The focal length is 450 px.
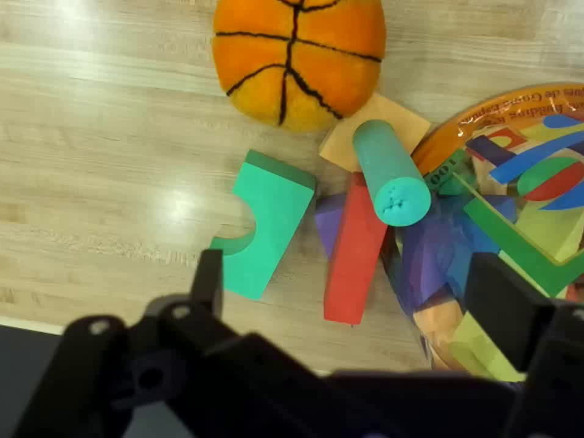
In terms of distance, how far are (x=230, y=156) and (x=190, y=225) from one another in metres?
0.100

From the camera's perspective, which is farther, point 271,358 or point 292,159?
point 292,159

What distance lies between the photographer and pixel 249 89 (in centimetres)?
34.1

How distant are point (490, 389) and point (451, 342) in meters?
0.291

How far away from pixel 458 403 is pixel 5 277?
24.63 inches

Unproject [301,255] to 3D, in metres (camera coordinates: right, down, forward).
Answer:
(0.010, 0.042, 0.513)

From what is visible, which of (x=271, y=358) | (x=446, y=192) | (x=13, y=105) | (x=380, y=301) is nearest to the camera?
(x=271, y=358)

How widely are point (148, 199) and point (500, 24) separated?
1.251ft

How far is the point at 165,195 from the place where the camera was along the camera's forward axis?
19.29 inches

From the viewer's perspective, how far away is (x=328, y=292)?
0.441 m

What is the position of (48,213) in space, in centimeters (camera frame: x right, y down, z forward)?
(-28.8, -0.7, 51.2)

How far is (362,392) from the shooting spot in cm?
9.0

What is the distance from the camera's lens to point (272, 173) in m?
0.430

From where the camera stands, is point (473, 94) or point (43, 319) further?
point (43, 319)

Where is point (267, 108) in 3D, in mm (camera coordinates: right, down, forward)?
(-20, -86, 348)

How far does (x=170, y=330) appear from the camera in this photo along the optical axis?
105mm

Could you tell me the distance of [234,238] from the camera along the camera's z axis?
50.8cm

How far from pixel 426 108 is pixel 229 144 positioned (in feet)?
0.637

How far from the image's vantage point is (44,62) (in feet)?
1.414

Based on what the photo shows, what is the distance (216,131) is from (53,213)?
8.98 inches

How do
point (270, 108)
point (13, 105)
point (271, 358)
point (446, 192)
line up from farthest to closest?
point (13, 105) > point (446, 192) > point (270, 108) > point (271, 358)

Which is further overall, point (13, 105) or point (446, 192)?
point (13, 105)

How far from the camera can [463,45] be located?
1.309 feet
